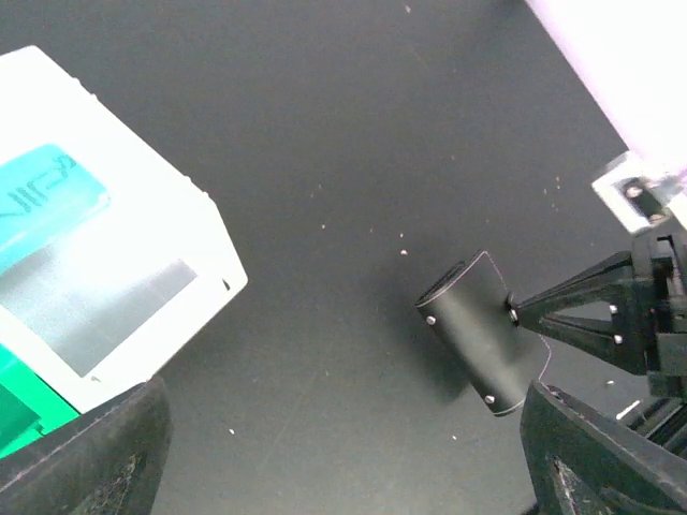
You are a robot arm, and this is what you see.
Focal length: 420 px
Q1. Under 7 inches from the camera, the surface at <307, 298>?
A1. Nope.

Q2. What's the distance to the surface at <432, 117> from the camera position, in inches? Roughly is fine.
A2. Approx. 19 inches.

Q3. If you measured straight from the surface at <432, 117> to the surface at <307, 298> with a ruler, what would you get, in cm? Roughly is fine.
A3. Approx. 28 centimetres.

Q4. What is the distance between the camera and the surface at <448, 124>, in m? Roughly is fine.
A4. Approx. 0.49 metres.

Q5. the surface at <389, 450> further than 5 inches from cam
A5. Yep.

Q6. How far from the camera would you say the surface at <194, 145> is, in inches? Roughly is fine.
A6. Approx. 14 inches.

